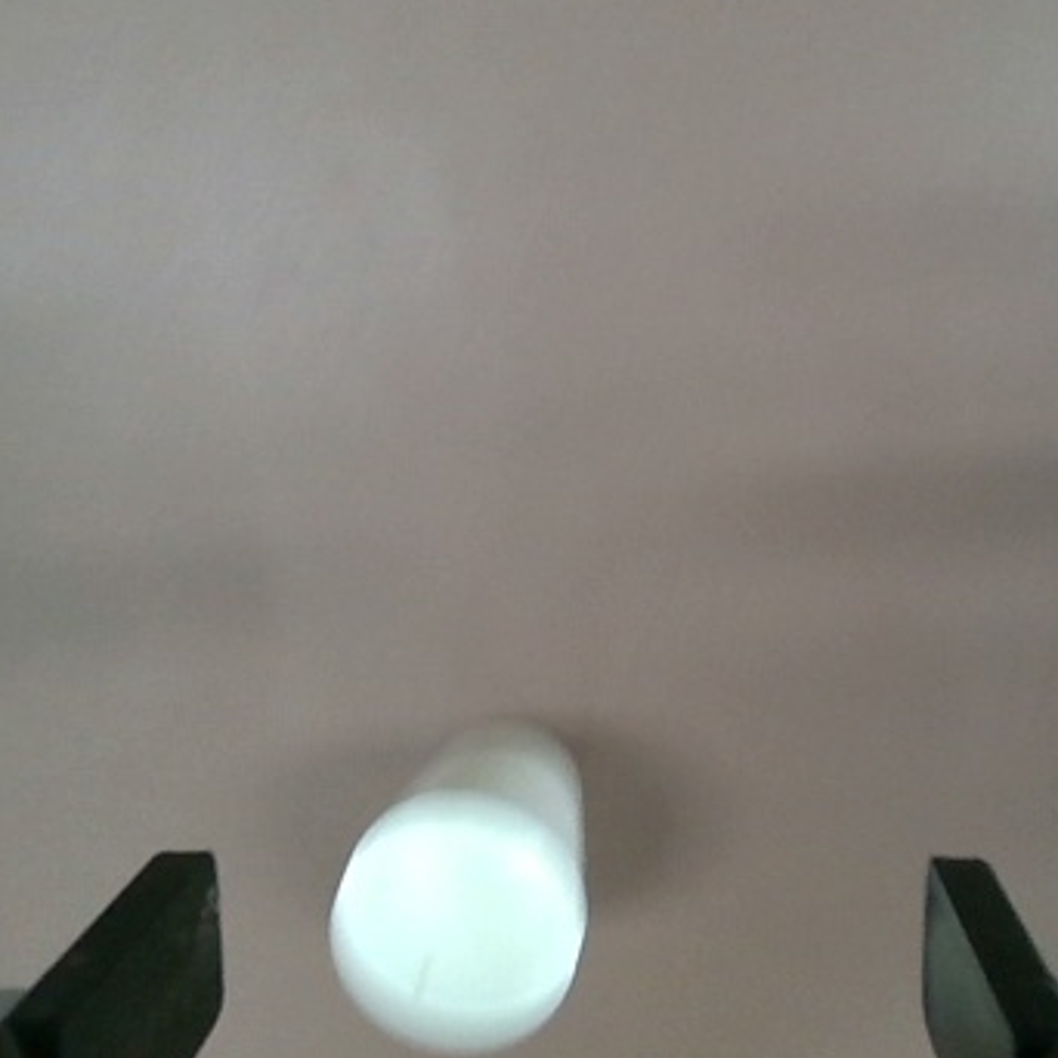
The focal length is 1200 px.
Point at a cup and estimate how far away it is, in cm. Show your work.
Position in the image: (459, 901)
Edge pixels: (457, 737), (457, 1053)
Size in pixels = 1053 − 737 = 316 px
Physical size ≈ 10.5 cm
Depth = focal length × physical size / size in pixels = 1200 × 10.5 / 316 = 39.9 cm
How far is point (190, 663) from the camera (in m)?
0.443
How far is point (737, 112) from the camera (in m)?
0.402
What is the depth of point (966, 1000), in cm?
12.9
